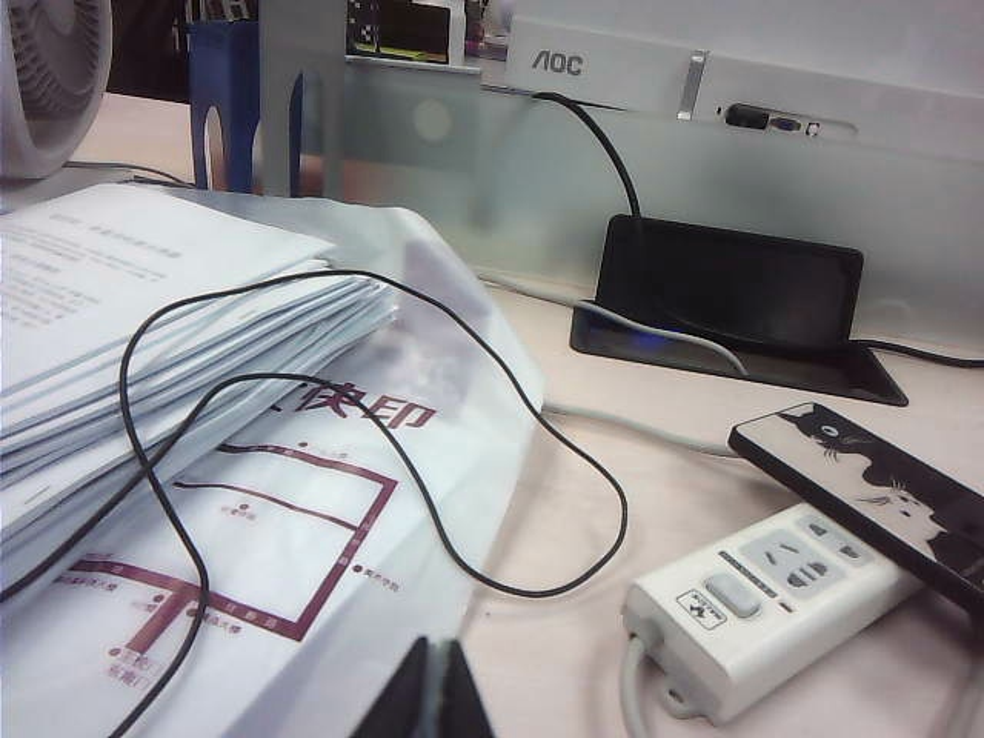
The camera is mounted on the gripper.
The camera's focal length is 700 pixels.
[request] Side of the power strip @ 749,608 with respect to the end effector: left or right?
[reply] right
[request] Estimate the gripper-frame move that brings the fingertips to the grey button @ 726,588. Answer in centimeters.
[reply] 10.0 centimeters right, 14.2 centimeters down, 14.8 centimeters forward
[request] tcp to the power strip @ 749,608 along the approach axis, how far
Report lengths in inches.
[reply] ~5.4 inches
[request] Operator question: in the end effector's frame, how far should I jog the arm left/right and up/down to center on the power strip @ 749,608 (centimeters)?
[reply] 10.7 centimeters right, 14.2 centimeters down
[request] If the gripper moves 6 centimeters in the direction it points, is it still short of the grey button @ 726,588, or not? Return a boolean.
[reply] true
